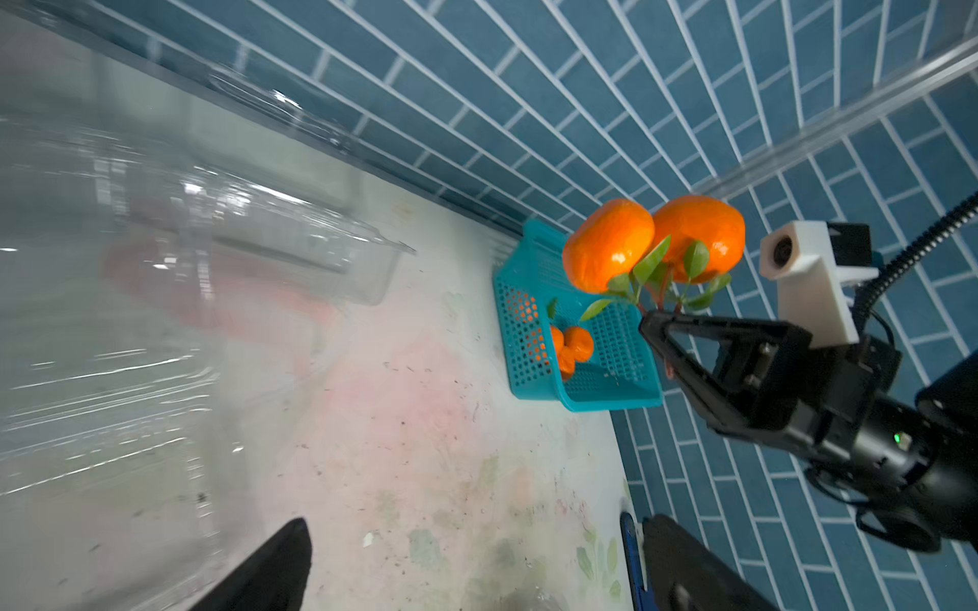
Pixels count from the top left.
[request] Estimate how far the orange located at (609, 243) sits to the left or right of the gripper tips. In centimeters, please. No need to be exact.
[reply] To line the gripper up with the orange located at (609, 243), it needs to move 9 centimeters to the right.
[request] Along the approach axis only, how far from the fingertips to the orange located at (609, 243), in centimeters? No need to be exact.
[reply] Measured along the approach axis, the fingertips are short of the orange located at (609, 243) by 16 centimeters.
